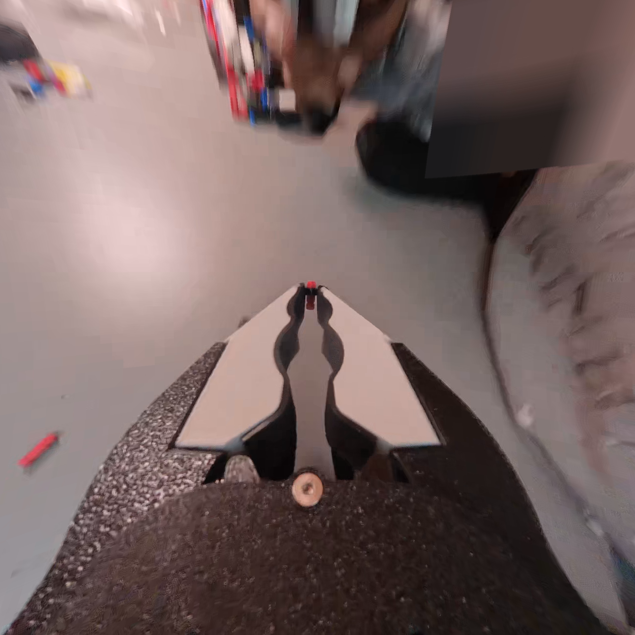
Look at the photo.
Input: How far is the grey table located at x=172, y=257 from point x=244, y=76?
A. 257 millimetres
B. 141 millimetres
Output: A
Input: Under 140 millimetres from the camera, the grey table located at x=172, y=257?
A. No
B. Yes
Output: A
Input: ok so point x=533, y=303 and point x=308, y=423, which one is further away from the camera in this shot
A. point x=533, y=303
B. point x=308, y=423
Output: A
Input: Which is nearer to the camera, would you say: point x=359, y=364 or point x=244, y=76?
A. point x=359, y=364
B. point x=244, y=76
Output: A
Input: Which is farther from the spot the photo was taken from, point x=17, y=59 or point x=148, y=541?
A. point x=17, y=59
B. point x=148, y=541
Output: A
